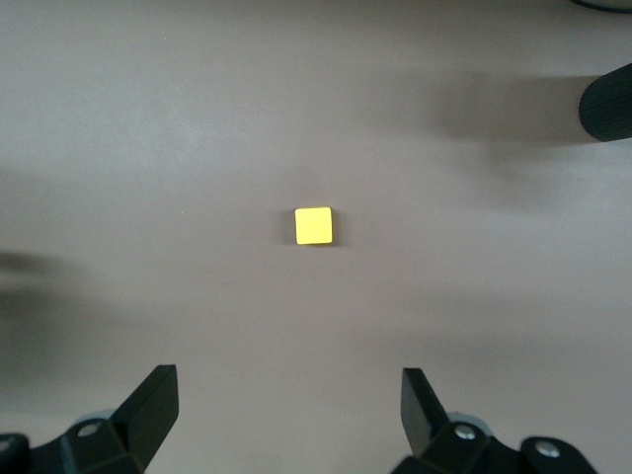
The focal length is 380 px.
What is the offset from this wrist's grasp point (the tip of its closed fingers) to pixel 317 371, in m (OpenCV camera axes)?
(0.009, 0.153, 0.447)

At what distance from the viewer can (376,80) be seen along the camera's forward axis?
1.824ft

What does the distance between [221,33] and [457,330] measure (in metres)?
0.572

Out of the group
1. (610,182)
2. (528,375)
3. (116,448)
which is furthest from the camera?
(528,375)

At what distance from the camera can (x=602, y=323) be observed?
591 mm

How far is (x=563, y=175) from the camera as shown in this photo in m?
0.566

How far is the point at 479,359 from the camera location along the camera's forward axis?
602mm

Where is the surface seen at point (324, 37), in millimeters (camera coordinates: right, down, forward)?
(9, -292, 550)

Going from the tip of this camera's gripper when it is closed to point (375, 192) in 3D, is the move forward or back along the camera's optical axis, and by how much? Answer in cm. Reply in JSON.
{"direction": "forward", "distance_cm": 41.2}

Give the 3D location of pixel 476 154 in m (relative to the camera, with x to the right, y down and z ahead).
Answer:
(0.235, -0.125, 0.565)

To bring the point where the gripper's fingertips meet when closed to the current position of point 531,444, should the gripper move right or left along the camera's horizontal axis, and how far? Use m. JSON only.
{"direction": "right", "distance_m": 0.067}

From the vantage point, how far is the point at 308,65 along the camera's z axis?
0.555 m

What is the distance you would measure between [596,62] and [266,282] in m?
0.582

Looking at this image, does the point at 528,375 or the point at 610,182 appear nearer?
the point at 610,182

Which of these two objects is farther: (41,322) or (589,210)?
(41,322)

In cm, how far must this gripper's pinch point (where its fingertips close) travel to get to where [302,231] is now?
37.7

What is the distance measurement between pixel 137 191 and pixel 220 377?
0.322 m

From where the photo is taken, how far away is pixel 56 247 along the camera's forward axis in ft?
1.953

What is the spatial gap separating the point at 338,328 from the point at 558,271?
1.150 feet

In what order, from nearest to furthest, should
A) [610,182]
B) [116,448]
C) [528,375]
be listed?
1. [116,448]
2. [610,182]
3. [528,375]

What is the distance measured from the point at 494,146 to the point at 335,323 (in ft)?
1.178

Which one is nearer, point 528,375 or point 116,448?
point 116,448

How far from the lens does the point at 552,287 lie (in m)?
0.586

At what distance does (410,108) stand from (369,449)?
545 millimetres

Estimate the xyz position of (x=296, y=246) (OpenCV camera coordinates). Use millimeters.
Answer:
(-33, 12, 588)

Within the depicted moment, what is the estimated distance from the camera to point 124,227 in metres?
0.589

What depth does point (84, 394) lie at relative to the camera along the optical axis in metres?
0.624
